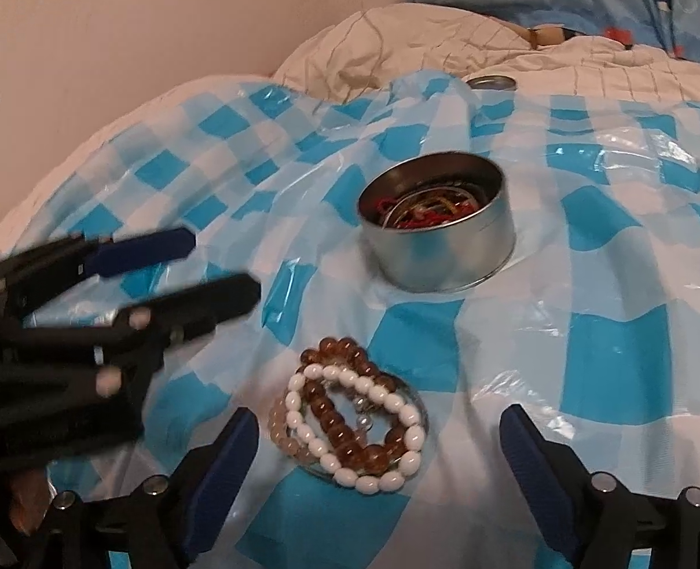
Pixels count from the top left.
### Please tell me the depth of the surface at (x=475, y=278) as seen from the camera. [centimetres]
20.2 centimetres

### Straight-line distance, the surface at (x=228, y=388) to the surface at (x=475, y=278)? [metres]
0.153 metres

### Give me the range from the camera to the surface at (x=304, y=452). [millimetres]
142 millimetres

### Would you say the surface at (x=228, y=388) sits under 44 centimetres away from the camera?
yes

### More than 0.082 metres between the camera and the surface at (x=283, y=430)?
yes

